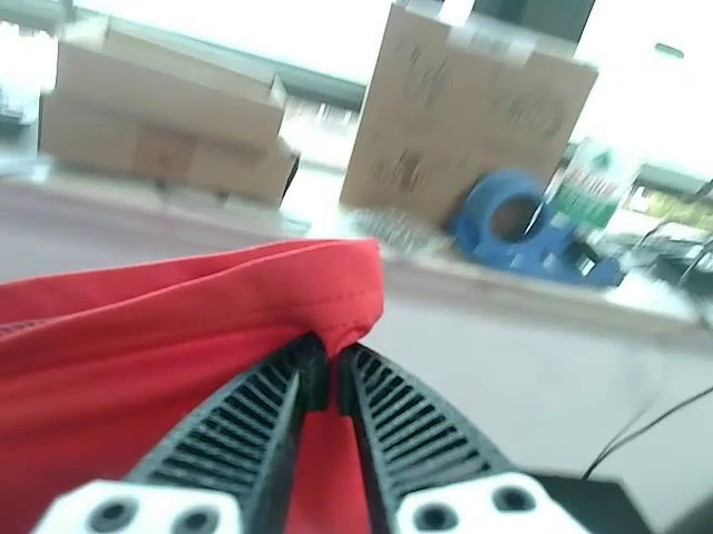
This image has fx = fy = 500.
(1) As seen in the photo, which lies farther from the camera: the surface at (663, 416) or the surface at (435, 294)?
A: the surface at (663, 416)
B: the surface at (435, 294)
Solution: A
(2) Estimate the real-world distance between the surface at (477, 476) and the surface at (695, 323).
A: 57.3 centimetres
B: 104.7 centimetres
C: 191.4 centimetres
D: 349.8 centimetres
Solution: A
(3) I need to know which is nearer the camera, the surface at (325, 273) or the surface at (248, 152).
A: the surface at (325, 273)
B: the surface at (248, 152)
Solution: A
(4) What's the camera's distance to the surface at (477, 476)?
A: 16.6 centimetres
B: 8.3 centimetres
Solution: B
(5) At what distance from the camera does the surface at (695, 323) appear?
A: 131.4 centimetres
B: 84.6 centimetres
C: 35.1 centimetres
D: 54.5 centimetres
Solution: D
